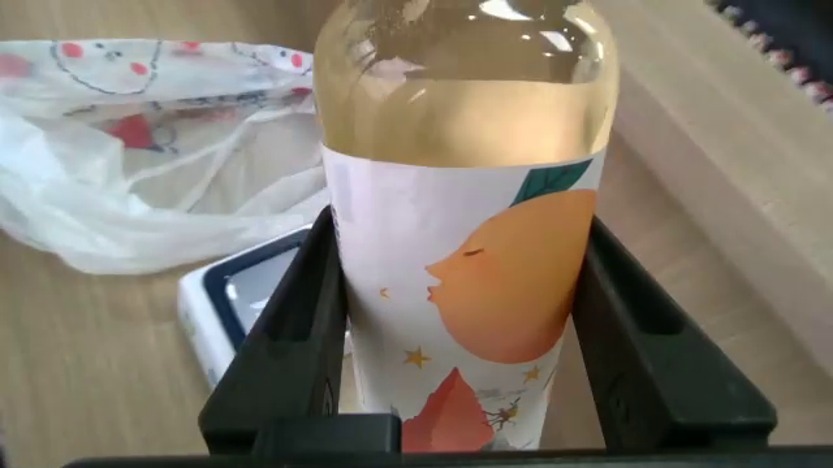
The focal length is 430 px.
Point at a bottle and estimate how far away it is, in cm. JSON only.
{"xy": [466, 85], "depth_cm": 6.9}
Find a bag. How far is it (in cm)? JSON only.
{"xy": [163, 173], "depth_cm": 37.3}
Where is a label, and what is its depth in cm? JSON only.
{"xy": [464, 238], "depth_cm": 7.9}
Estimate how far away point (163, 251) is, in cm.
29.4
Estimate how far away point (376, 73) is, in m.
0.072
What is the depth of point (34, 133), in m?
0.266
